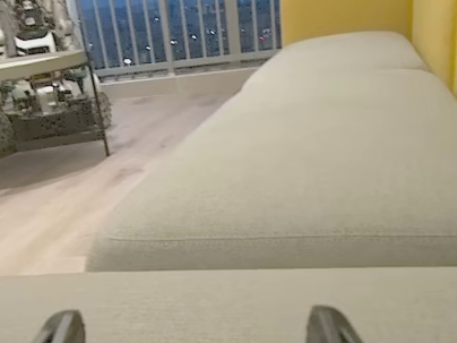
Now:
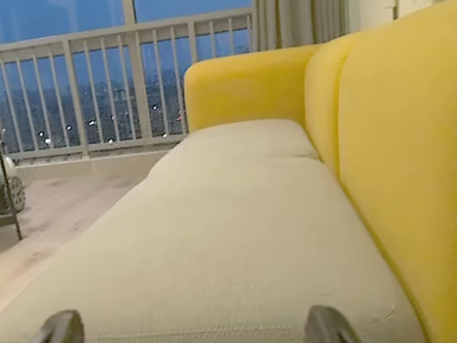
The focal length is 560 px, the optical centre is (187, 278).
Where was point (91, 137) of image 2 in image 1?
[177, 53]
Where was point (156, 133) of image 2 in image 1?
[245, 48]
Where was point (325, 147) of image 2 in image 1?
[437, 58]
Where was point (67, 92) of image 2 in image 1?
[154, 4]
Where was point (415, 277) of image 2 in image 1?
out of view
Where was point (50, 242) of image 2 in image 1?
[137, 159]
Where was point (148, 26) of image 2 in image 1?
out of view
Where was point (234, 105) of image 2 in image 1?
[333, 16]
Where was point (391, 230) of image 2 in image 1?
out of view
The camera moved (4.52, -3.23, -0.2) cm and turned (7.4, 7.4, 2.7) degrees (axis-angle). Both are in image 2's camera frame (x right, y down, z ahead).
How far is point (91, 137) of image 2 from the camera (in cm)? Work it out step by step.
Same point in image 1: (177, 53)
Lens distortion: small
Corrected for the turn = (177, 53) rotated by (-7.4, -7.4, -2.7) degrees = (97, 134)
Parallax in x = 97 - 91 = 6 px, too small to triangulate
Estimated depth ≈ 410.4 cm
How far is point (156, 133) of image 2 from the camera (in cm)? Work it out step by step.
Same point in image 1: (245, 48)
Lens distortion: small
Corrected for the turn = (245, 48) rotated by (-7.4, -7.4, -2.7) degrees = (163, 129)
Parallax in x = 163 - 156 = 7 px, too small to triangulate
Estimated depth ≈ 402.4 cm
